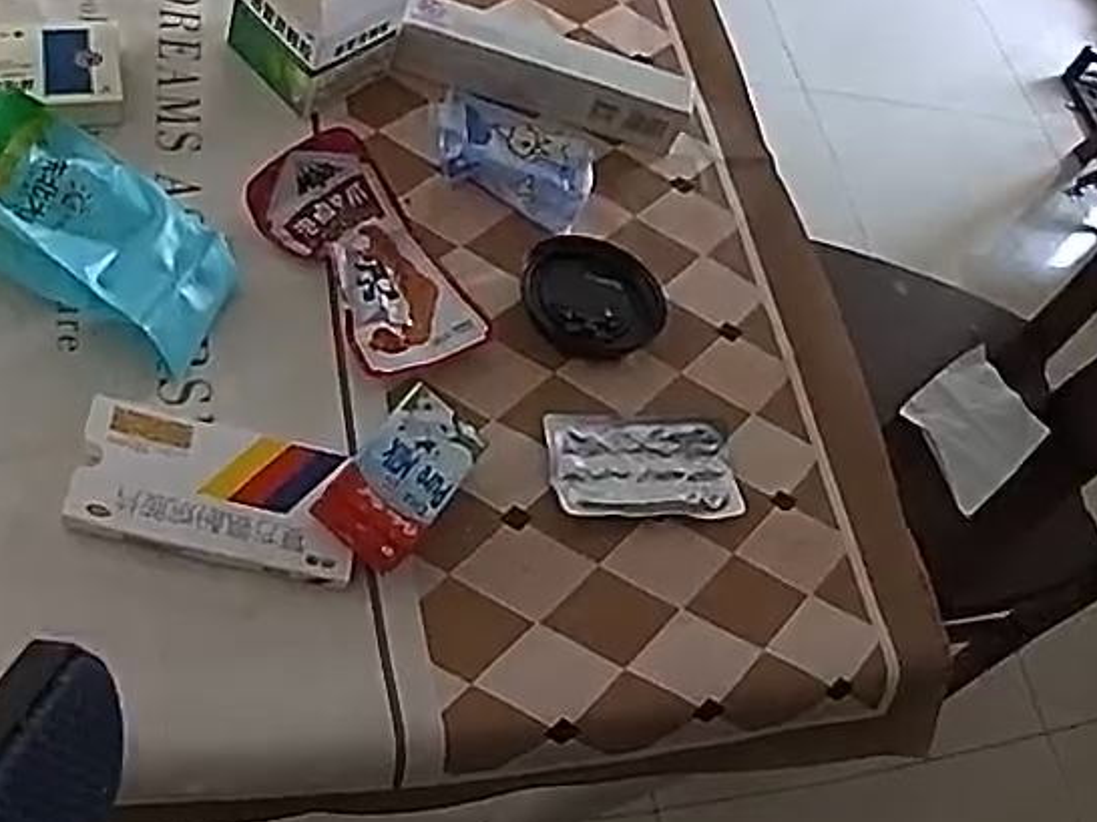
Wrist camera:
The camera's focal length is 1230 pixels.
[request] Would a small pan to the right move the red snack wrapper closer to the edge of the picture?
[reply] yes
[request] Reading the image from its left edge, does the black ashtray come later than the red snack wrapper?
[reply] yes
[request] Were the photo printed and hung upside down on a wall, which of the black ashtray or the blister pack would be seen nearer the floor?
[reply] the black ashtray
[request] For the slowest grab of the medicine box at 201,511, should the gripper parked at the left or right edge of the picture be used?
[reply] right
